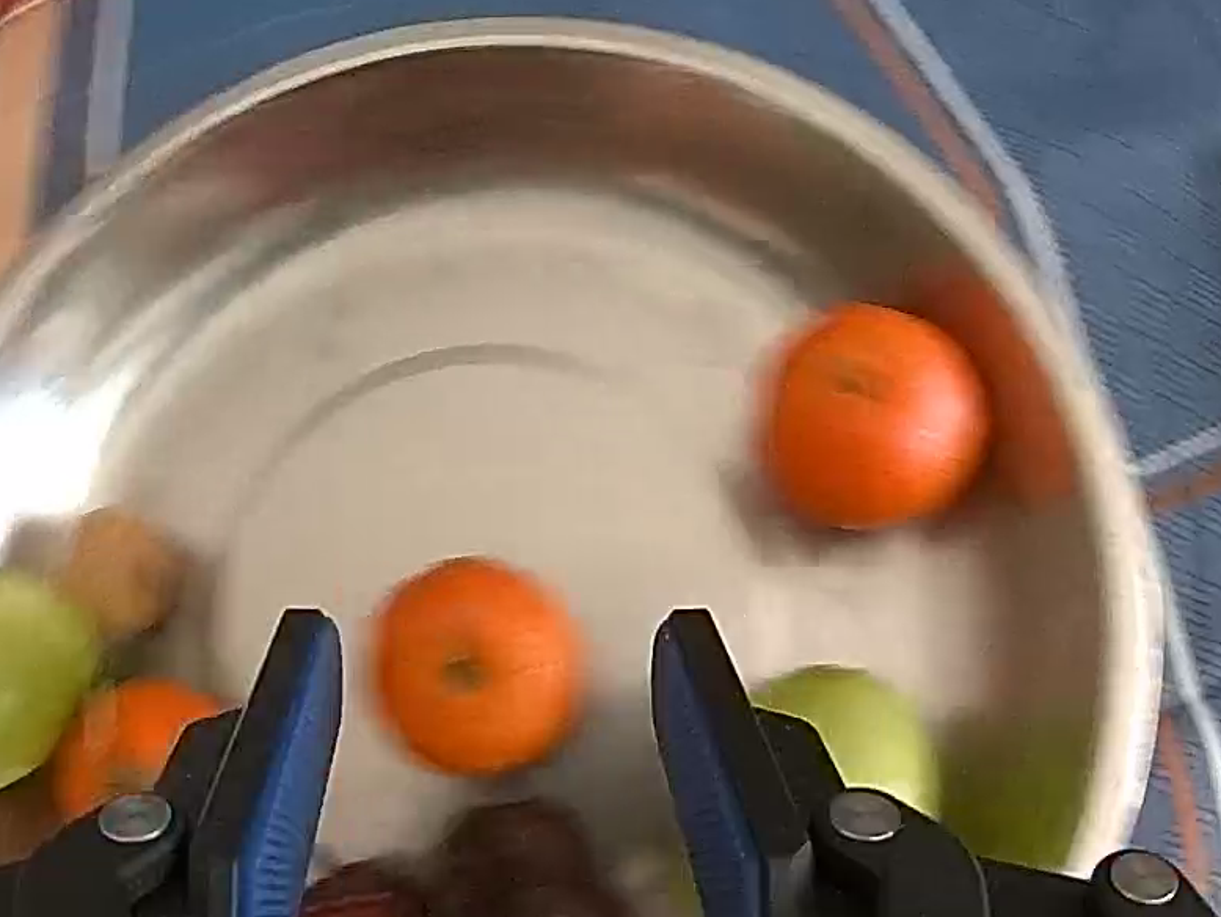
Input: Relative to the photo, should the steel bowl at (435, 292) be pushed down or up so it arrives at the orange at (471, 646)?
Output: down
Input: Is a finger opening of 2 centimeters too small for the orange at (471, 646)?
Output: Yes
